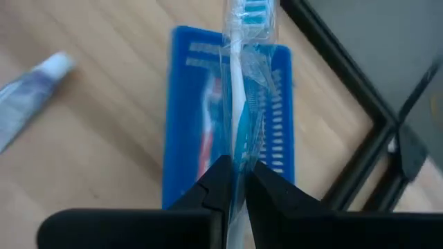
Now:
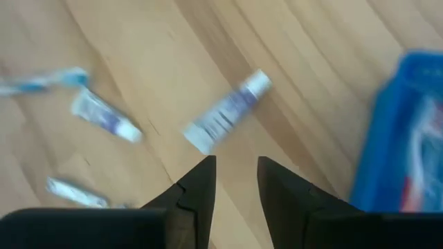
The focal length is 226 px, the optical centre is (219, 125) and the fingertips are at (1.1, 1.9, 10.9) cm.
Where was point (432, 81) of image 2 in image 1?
[207, 57]
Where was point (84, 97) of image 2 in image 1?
out of view
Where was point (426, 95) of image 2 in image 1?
[208, 72]
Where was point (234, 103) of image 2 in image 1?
[27, 87]
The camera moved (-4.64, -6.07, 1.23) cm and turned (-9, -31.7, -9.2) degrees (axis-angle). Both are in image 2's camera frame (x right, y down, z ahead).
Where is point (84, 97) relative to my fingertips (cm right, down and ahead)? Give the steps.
In image 1: out of view, so can't triangulate
Depth by eye: about 26.4 cm
Right of the camera: about -16.0 cm
Down from the camera: about -3.3 cm
Offset = (right, down, depth) - fingertips = (-16.0, -3.3, 26.4) - (1.1, 1.9, 10.9) = (-17.1, -5.2, 15.5) cm
Between the fingers? no
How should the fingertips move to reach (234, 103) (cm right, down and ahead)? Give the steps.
In image 1: (27, 87)
Lens distortion: small
Corrected for the turn = (27, 87) rotated by (9, 31.7, 9.2) degrees = (190, 46)
Shift in y = 46 - 103 = -57 px
Pixels from centre = 46 - 125 = -79 px
Depth = (focal length * move down - pixels from centre * move ahead) / shift = (226 * (-6.07) - (-79) * 1.23) / (-57) = (-1371.82 - (-97.17)) / (-57) = -1274.65 / (-57) = 22.4 cm
Right of the camera = (x - centre x) * depth / focal length = (234 - 219) * 22.4 / 226 = 1.5 cm
Down from the camera = (y - centre y) * depth / focal length = (103 - 125) * 22.4 / 226 = -2.2 cm
Offset = (right, down, depth) - fingertips = (1.5, -2.2, 22.4) - (1.1, 1.9, 10.9) = (0.4, -4.1, 11.5) cm
Between the fingers? no
